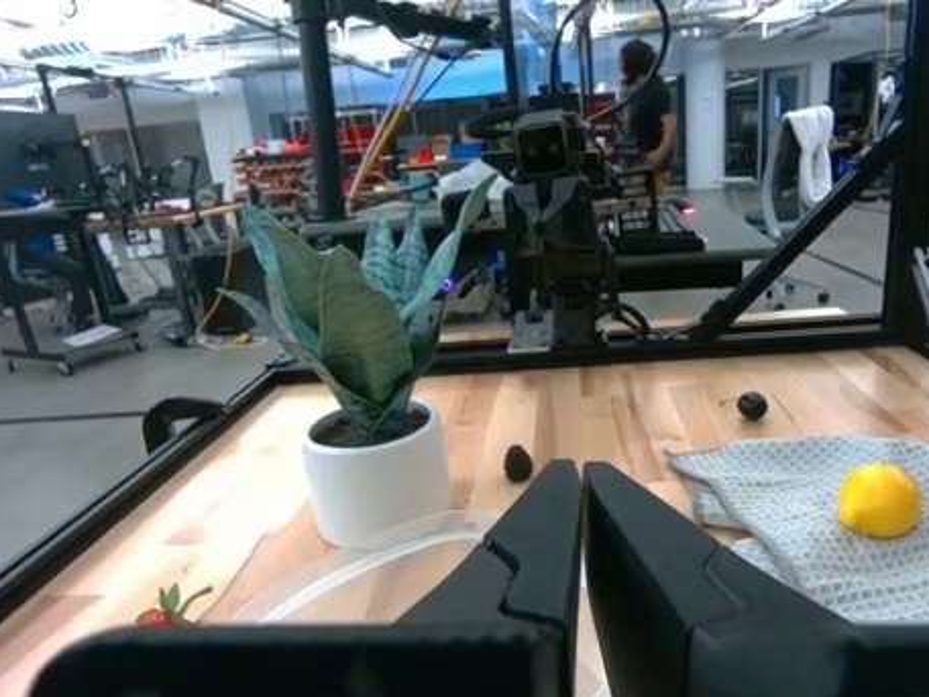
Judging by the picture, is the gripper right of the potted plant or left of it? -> right
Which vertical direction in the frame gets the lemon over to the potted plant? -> up
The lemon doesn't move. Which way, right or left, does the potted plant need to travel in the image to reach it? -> right
